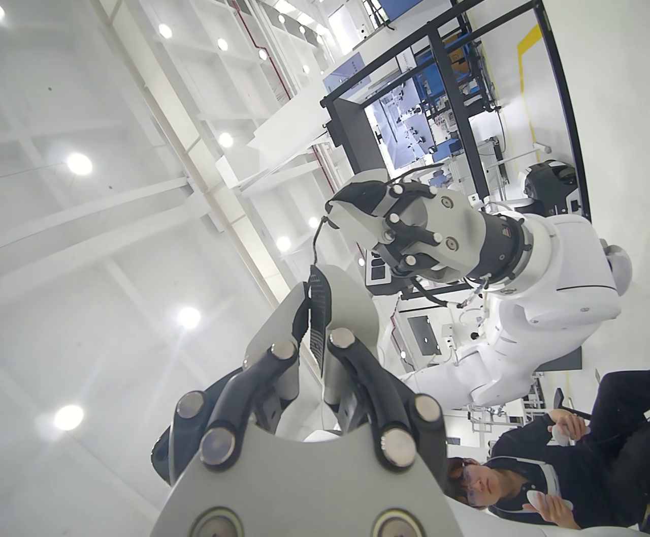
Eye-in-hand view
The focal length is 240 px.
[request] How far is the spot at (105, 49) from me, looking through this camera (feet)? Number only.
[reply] 8.5
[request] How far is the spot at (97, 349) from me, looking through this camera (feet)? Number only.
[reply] 7.3
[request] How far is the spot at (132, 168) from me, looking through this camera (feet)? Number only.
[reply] 8.9
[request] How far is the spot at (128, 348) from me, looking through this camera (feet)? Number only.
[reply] 7.8
